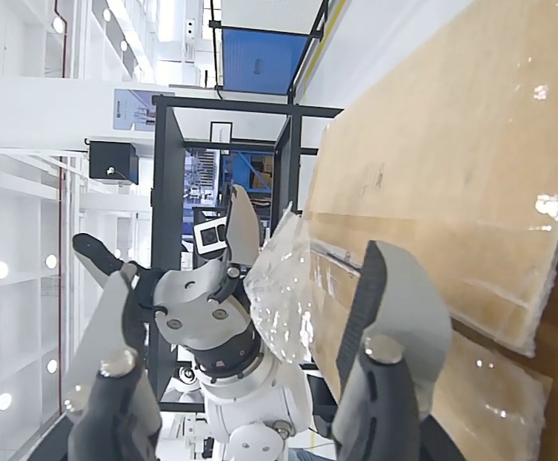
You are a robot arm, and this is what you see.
Depth reading at the surface at 167,295 (mm)? Leave out the unit.
265

Please tell me whether the cardboard box at 463,105 or the surface at 230,380 is farther from the camera.
surface at 230,380

What's the spatial distance between the cardboard box at 463,105 and the surface at 341,92 (mm)? Leave out the unit.
2864

How far off is the surface at 341,92 from whoever took this picture (mm)? Leave out the unit.
2815

